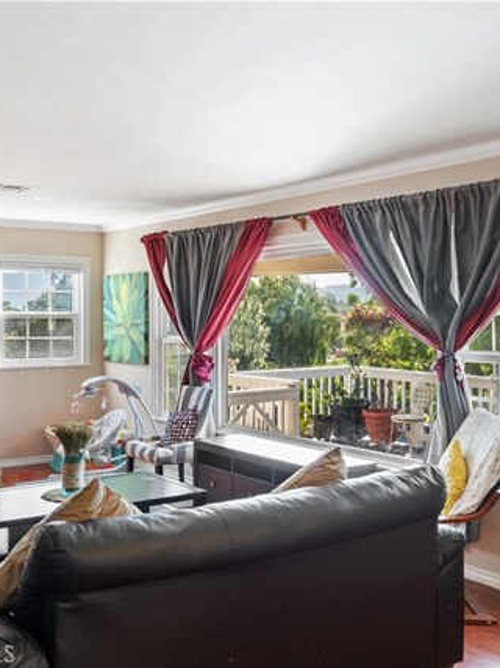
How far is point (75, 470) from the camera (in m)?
4.21
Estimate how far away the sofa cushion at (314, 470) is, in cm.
265.0
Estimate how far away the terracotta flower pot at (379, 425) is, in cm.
553.5
